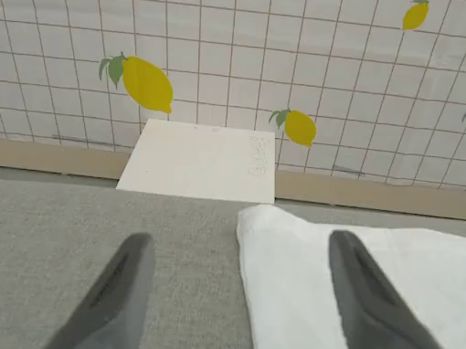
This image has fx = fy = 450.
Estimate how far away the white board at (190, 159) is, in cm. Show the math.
True span ≈ 22.2 cm
Opposite edges: (132, 153), (275, 169)
Span in pixels = √((275 − 132)² + (169 − 153)²) = 144 px
Distance = focal length × true span ÷ span in pixels = 450 × 22.2 ÷ 144 = 69.4 cm
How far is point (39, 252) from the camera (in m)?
0.237
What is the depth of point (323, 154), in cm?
79.0
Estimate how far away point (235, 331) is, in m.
0.199
